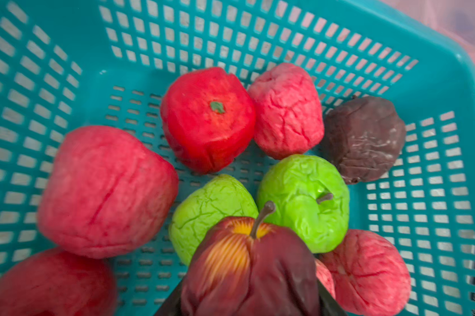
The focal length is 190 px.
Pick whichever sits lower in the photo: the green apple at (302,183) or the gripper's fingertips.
the gripper's fingertips
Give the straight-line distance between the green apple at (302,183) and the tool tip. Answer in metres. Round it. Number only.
0.07
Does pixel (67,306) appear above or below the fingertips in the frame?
below
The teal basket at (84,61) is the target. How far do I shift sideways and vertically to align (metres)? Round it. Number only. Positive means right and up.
[-0.13, +0.09]
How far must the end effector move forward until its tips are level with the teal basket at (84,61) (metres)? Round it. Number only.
0.11
